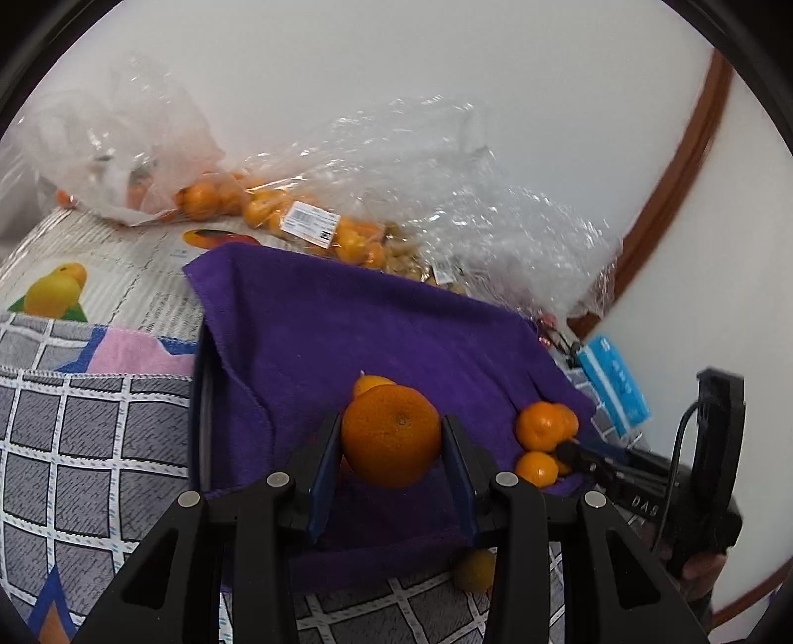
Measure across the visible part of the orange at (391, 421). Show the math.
Physical span: about 3.9 cm
Opposite edges: (391, 385), (391, 488)
Apparent span = 488 - 385 = 103 px
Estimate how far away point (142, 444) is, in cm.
10.2
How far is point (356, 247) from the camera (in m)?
0.295
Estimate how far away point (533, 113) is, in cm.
31.9
